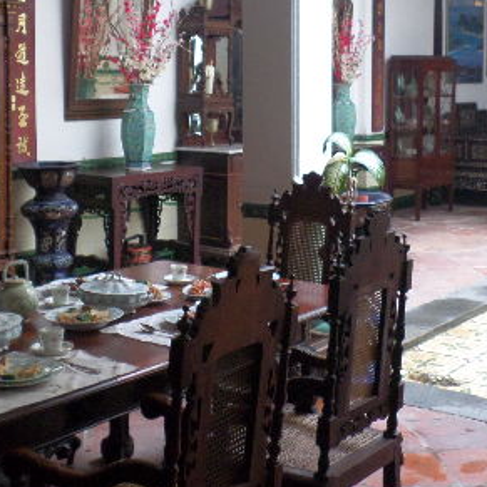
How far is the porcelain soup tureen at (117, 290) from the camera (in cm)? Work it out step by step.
Opposite edges: (78, 285), (148, 297)
Real span ≈ 22.8 cm
Span in the image = √((148 - 78)² + (297 - 285)²) = 71 px
Focal length ≈ 890 px
Depth = focal length × real span / span in the image = 890 × 22.8 / 71 = 285.8 cm
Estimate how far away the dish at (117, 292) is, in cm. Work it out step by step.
Opposite edges: (78, 285), (149, 296)
Real span ≈ 22.9 cm
Span in the image = √((149 - 78)² + (296 - 285)²) = 72 px
Depth = focal length × real span / span in the image = 890 × 22.9 / 72 = 283.1 cm
